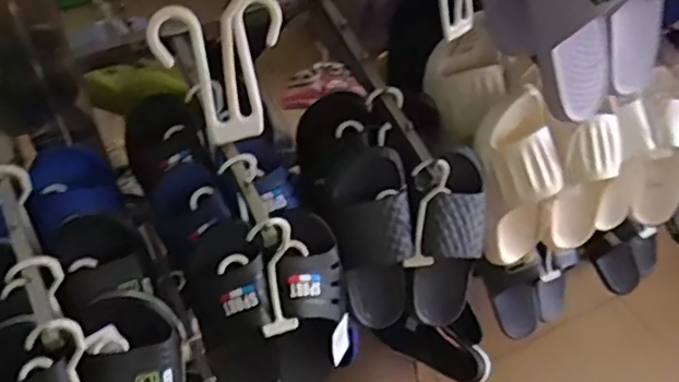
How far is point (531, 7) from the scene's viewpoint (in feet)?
2.078

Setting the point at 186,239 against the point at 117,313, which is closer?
the point at 117,313

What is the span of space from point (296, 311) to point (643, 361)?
1266 mm

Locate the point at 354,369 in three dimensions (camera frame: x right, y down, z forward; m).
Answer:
(0.032, 0.384, 1.334)

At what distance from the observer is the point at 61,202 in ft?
2.507

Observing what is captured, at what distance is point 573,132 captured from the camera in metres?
0.862

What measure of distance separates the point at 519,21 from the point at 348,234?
13.37 inches

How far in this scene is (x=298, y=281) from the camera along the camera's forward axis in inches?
28.92

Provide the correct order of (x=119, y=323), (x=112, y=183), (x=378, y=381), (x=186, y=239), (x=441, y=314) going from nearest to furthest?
(x=119, y=323), (x=186, y=239), (x=112, y=183), (x=441, y=314), (x=378, y=381)

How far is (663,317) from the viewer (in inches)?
65.74

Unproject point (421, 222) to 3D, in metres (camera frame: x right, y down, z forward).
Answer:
(0.105, 0.040, 0.788)

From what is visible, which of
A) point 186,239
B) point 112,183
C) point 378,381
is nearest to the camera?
point 186,239

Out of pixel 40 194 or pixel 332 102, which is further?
pixel 332 102

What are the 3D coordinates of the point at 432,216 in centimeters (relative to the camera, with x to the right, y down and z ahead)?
(11.9, 3.3, 79.3)

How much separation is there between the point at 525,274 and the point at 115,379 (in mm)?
826

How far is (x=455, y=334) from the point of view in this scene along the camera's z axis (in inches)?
46.56

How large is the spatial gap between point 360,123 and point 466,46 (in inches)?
8.18

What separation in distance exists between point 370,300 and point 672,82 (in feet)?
1.808

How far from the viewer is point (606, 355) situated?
1.636 meters

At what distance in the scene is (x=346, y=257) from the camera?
33.44 inches

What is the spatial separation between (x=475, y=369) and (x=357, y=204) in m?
0.541

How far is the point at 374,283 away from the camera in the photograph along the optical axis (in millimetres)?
861

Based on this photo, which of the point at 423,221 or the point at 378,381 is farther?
the point at 378,381
